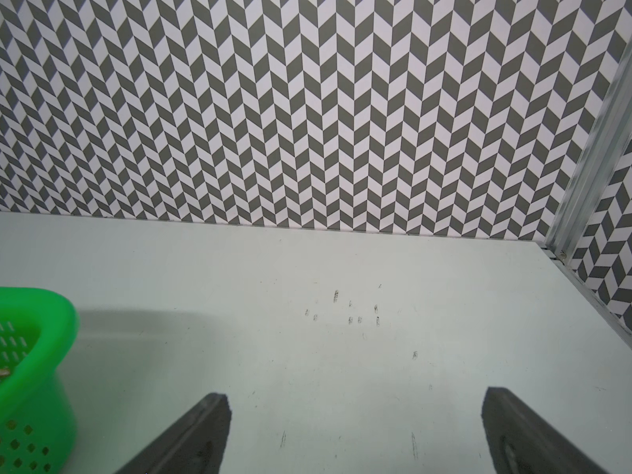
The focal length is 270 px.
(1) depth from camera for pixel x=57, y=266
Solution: 0.410 meters
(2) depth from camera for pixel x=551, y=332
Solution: 0.272 meters
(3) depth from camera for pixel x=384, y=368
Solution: 0.244 meters
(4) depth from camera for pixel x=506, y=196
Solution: 0.418 meters
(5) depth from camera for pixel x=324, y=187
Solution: 0.468 meters
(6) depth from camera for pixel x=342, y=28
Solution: 0.365 meters
